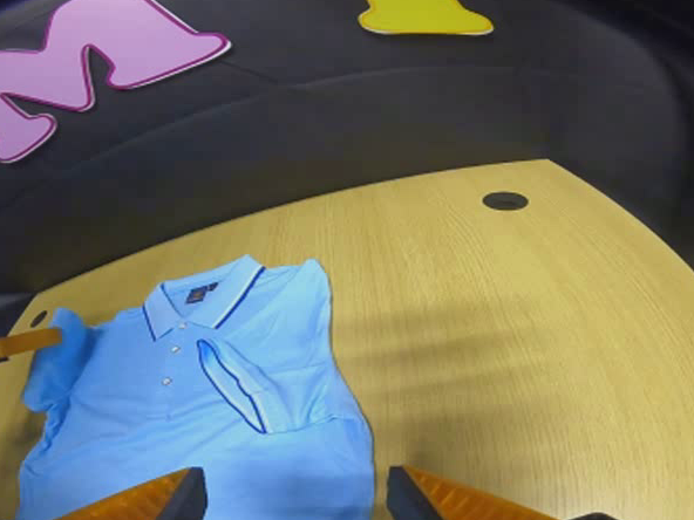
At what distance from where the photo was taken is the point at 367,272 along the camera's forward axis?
1.412 ft

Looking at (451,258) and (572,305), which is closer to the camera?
(572,305)

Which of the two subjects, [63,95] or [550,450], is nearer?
[550,450]

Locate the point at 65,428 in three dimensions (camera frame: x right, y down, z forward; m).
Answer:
(-0.341, 0.218, 0.311)

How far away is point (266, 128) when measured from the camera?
0.507 m

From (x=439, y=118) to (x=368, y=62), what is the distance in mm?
152

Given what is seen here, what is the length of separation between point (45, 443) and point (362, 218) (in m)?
0.559

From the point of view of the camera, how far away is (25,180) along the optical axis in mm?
421

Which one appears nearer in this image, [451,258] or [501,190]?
[451,258]

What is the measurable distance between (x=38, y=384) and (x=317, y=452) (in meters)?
0.376

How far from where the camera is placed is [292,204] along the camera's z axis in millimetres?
635

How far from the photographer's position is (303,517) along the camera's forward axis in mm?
201

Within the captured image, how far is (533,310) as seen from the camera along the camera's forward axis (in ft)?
1.064

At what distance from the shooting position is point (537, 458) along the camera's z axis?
0.673 feet

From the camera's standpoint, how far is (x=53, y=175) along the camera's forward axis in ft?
1.444

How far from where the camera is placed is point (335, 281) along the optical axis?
1.409ft

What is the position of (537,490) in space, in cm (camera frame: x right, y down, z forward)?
(14.0, 16.5, 18.5)

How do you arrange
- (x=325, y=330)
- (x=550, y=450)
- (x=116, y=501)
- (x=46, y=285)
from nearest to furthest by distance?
(x=116, y=501), (x=550, y=450), (x=325, y=330), (x=46, y=285)

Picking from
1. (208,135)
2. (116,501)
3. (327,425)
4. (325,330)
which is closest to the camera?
(116,501)

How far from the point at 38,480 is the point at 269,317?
1.222 ft

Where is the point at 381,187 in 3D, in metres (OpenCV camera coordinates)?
(0.059, -0.137, 0.613)

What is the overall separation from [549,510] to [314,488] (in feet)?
0.569

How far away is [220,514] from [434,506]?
0.214 metres
